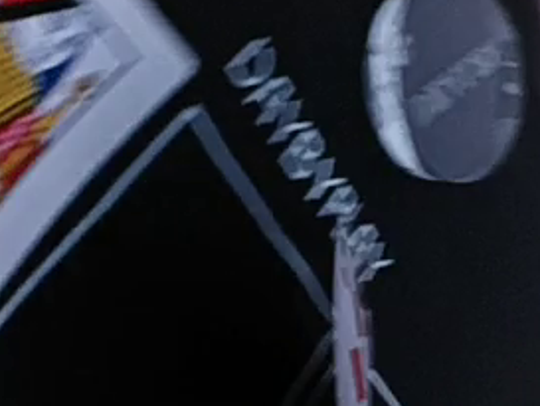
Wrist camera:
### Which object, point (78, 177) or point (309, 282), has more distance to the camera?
point (309, 282)

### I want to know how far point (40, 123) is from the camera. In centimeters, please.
11.0

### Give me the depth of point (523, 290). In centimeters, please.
22.7

